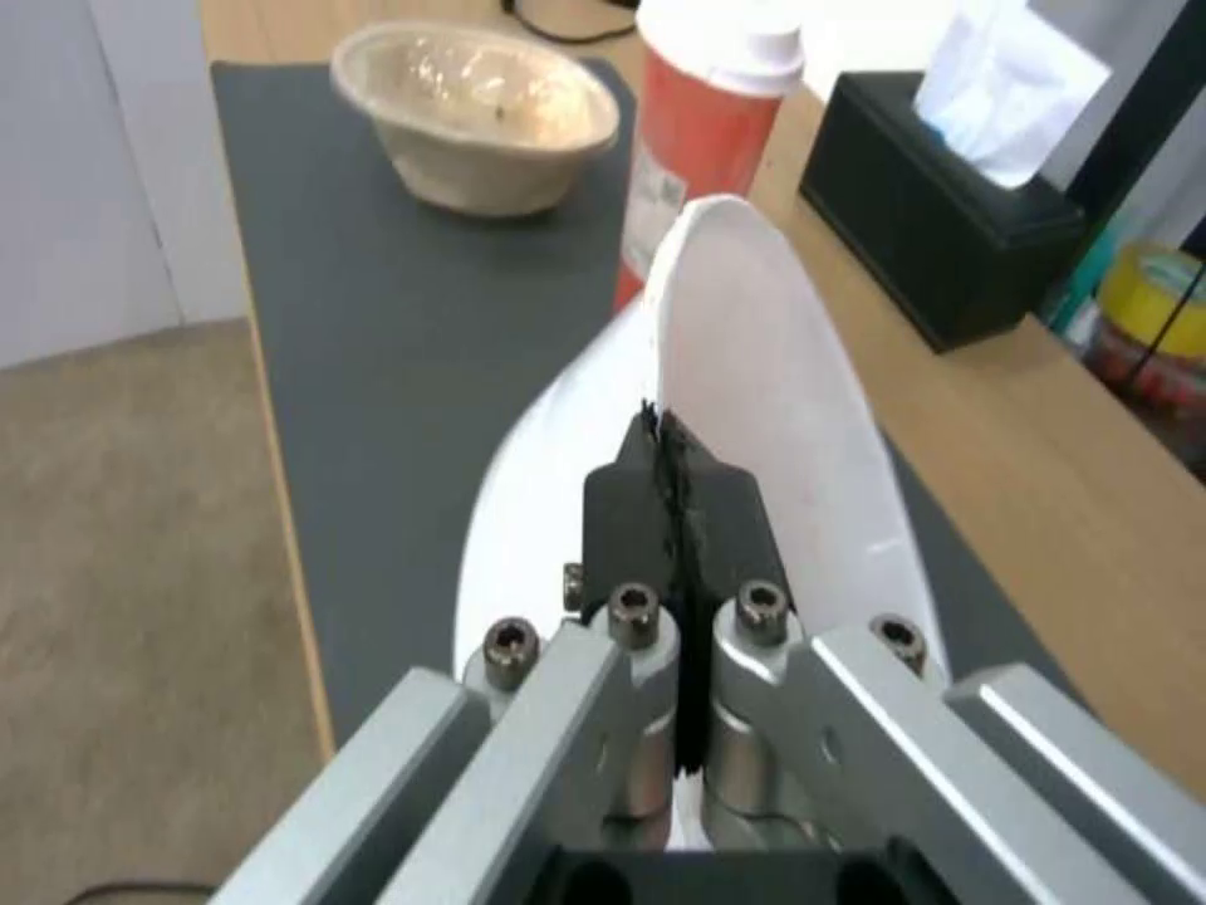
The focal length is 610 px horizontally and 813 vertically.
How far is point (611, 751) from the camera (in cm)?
8.0
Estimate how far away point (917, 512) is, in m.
0.412
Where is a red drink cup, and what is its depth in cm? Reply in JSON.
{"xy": [686, 138], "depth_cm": 31.2}
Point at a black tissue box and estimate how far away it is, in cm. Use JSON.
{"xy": [936, 240], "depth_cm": 51.2}
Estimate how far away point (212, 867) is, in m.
0.836
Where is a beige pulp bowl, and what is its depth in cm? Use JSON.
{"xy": [485, 112], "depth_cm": 51.8}
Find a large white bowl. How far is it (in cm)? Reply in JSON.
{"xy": [754, 377], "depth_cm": 23.8}
